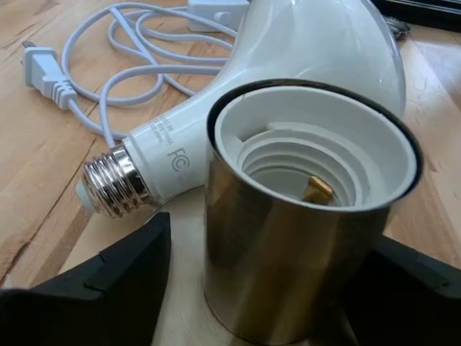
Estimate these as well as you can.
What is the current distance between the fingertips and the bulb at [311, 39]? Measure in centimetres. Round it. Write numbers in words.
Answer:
seven centimetres
